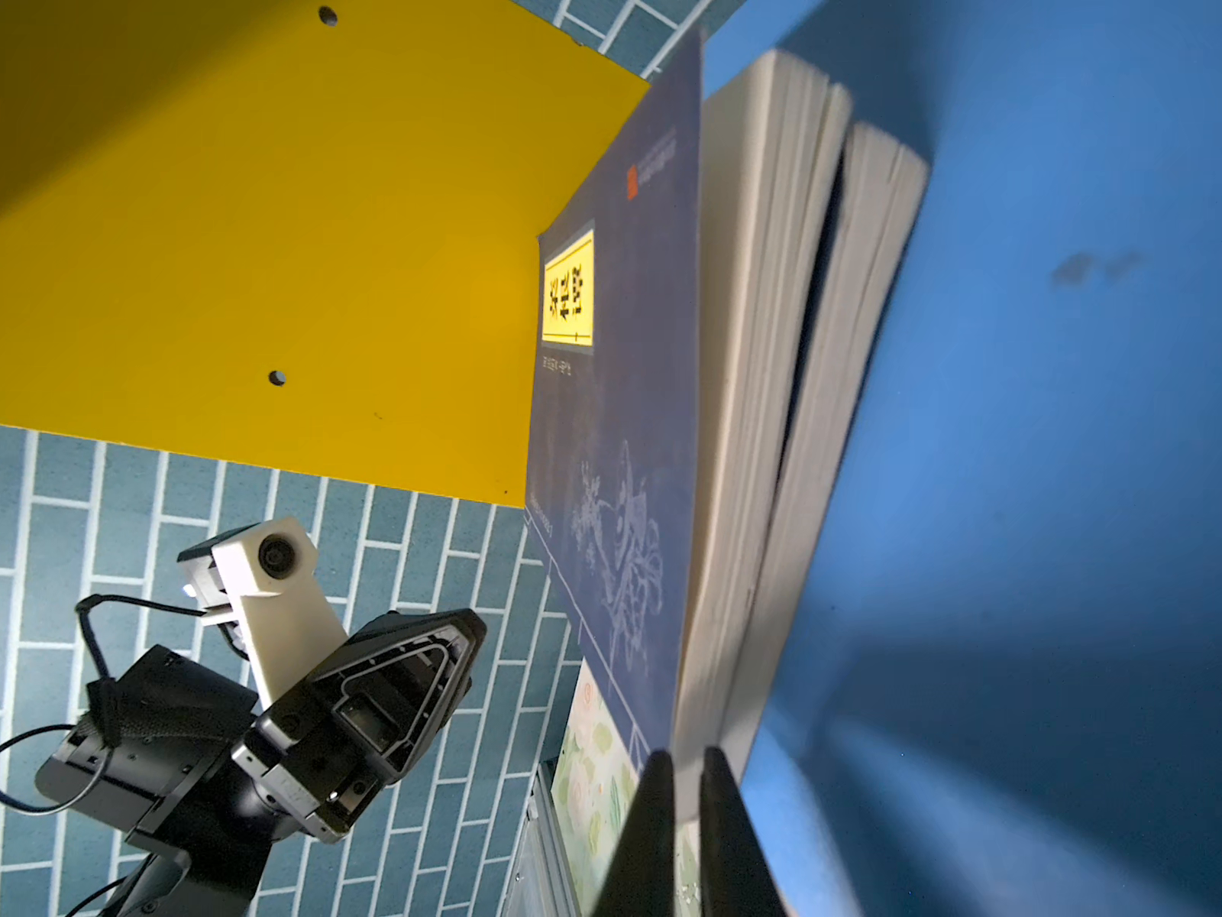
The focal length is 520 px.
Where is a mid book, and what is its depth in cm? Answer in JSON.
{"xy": [708, 310], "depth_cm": 9.3}
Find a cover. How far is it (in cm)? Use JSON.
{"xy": [616, 377], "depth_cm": 13.1}
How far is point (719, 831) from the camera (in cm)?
7.3
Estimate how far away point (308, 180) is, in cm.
20.4
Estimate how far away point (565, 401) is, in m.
0.19
